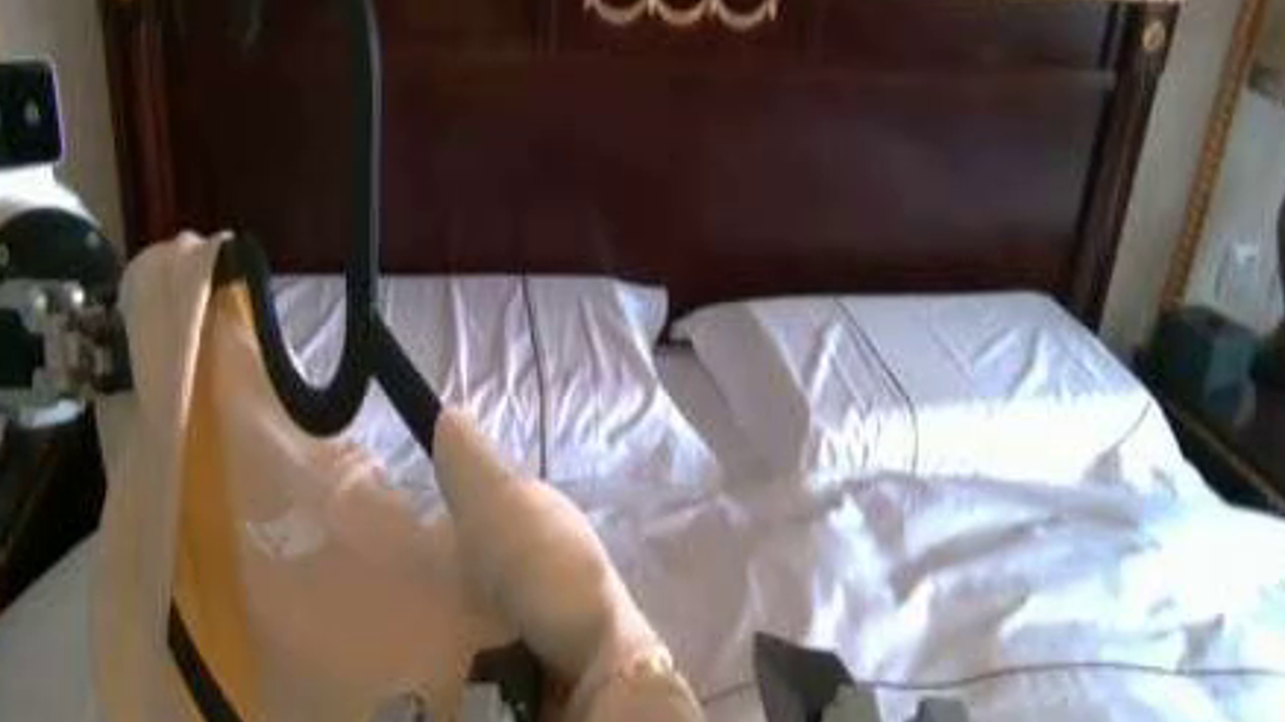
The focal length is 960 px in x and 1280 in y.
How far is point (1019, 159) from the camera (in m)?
1.856
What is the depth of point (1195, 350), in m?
1.821
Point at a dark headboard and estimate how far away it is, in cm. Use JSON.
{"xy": [864, 98], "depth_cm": 177.1}
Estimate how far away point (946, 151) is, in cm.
182.7
